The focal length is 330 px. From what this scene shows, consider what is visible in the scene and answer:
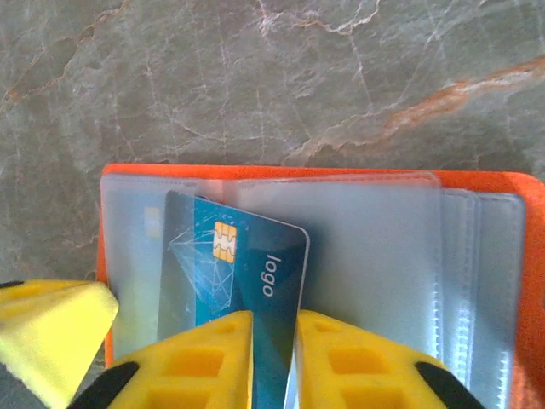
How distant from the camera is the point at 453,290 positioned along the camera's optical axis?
0.08 metres

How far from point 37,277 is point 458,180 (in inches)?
7.70

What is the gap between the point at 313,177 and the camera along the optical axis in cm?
9.0

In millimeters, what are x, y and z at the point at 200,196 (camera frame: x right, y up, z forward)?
(-24, 2, 105)

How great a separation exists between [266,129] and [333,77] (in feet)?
0.08

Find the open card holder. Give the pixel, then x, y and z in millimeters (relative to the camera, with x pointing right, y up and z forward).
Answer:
(323, 175), at (13, 7, 90)

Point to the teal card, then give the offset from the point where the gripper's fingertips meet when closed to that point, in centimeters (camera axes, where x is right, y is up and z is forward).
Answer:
(247, 265), offset (-0.8, 1.7, 0.1)

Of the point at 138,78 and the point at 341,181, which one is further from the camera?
the point at 138,78

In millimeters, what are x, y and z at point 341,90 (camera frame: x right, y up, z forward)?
(18, 31, 92)

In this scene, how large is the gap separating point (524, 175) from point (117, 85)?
140 millimetres

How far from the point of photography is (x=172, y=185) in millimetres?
111

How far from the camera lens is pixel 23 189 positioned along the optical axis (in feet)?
0.56

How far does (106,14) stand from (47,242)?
11.1cm

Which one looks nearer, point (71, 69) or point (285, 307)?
point (285, 307)

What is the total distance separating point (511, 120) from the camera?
0.07m

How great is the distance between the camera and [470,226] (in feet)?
0.24

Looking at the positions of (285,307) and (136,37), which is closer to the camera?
(285,307)

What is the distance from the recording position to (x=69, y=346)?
11.1 centimetres

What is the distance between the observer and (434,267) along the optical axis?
0.252ft
